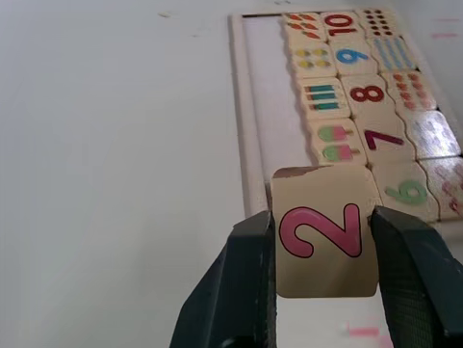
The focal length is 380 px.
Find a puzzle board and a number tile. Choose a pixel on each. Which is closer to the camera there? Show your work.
Puzzle board: pixel (338, 89), depth ~ 24.2 cm
Number tile: pixel (322, 204), depth ~ 9.9 cm
Depths: 9.9 < 24.2
Answer: number tile
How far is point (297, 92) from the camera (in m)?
0.242
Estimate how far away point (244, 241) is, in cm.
8.1
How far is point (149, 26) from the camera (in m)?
0.279
